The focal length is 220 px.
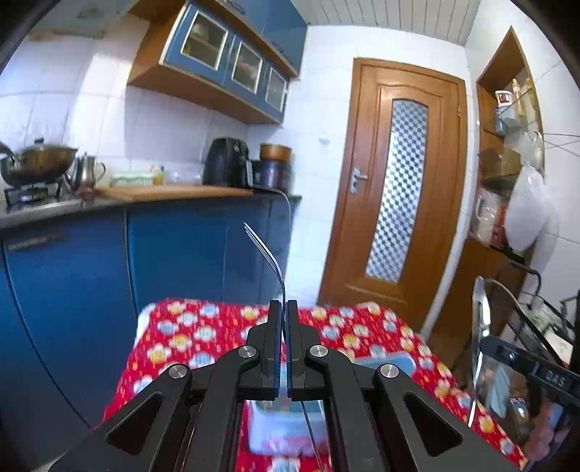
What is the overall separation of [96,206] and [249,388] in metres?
0.571

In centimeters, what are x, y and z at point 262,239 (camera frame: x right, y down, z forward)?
(-12.9, -5.5, 127.5)

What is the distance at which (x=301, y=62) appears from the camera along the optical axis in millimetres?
1322

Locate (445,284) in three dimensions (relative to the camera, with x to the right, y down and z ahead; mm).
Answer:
(1094, 241, 1235)

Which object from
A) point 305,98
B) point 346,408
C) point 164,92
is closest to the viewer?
point 346,408

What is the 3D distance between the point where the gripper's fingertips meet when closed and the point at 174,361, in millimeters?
273

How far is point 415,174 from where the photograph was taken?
124.6cm

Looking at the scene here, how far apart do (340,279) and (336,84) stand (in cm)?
146.0

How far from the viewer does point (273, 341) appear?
8.7 centimetres

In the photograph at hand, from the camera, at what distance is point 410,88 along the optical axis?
1089 mm

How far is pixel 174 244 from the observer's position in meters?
0.688

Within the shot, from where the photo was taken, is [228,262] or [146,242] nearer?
[146,242]

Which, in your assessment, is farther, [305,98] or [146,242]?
[305,98]

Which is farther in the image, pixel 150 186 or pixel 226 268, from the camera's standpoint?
pixel 226 268

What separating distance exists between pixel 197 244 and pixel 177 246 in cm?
10.2

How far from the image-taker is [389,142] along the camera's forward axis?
126.8 cm

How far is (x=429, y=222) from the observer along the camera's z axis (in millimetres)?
1265

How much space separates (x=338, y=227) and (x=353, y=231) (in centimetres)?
11.3

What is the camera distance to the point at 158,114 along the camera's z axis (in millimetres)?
894

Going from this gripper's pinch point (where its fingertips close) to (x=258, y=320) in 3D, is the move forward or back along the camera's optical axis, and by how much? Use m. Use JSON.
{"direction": "forward", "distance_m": 0.316}

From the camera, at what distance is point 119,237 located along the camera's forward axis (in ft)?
1.588

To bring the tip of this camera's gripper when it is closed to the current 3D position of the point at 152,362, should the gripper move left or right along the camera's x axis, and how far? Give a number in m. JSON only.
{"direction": "left", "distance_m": 0.205}

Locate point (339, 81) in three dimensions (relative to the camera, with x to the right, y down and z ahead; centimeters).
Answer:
(39.6, -122.8, 127.7)

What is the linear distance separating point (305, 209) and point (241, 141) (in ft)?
2.235

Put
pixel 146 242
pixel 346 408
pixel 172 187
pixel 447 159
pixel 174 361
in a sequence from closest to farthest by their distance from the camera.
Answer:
1. pixel 346 408
2. pixel 174 361
3. pixel 146 242
4. pixel 172 187
5. pixel 447 159

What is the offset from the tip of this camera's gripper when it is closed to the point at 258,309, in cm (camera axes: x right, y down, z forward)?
(-5.9, 9.7, 34.7)

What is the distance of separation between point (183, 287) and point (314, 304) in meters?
1.170
